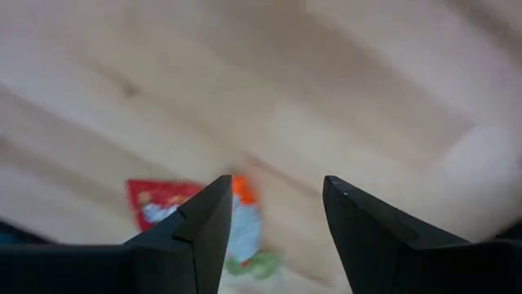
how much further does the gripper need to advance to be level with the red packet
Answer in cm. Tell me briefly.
7.6 centimetres.
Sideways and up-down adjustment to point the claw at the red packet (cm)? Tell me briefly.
Shift 8.7 centimetres left and 5.0 centimetres down.
